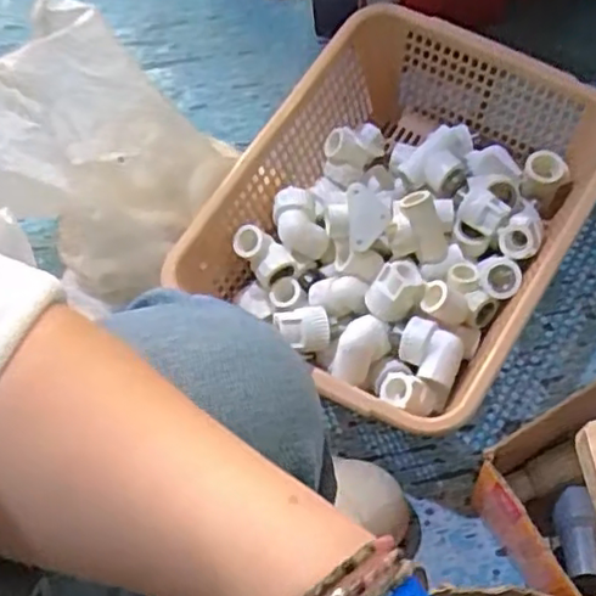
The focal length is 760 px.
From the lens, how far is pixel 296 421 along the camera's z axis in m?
0.349

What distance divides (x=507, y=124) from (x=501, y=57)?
2.99 inches

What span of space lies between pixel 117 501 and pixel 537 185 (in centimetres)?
71.1

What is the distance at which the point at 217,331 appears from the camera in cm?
35.1

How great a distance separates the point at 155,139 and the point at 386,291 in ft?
0.933

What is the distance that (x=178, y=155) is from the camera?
0.845 metres

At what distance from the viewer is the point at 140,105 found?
0.838m

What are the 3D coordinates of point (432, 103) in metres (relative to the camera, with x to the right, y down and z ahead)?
(0.164, -0.230, 0.942)

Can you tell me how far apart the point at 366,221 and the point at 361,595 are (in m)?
0.584

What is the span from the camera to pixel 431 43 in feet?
2.916

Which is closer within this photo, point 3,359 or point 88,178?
point 3,359

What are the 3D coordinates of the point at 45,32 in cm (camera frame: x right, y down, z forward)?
(-25.2, -26.5, 84.7)

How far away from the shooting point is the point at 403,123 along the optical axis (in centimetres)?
97.4

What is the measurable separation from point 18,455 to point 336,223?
1.875 ft

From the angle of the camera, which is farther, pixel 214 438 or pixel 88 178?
pixel 88 178

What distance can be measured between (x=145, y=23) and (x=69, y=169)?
0.399 m

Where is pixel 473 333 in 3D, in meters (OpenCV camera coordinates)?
(0.185, 0.038, 0.786)

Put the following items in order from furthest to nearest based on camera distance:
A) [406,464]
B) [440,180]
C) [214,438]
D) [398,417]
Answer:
[440,180] > [406,464] > [398,417] > [214,438]

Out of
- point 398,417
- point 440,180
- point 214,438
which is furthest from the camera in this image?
point 440,180

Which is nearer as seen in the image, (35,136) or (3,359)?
(3,359)

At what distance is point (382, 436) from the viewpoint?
785mm

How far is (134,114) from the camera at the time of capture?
824mm

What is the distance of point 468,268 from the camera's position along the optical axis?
792 millimetres
